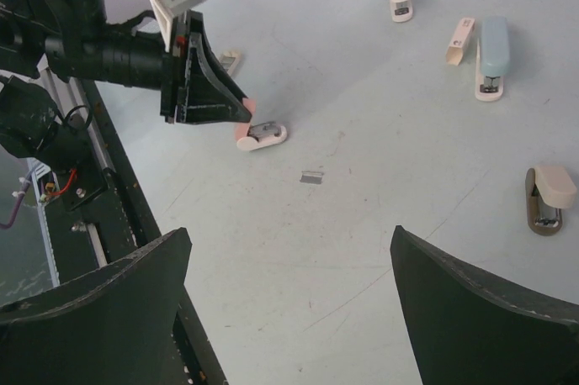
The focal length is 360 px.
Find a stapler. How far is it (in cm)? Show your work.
Position in the image: (493, 43)
Opposite edges: (490, 100), (495, 16)
Apparent span = √((495 − 490)² + (100 − 16)²) = 84 px
Actual span ≈ 10.4 cm
Distance from the camera = focal length × actual span / apparent span = 360 × 10.4 / 84 = 44.6 cm
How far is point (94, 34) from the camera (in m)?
0.33
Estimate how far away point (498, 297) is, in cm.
8.1
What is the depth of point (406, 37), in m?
0.51
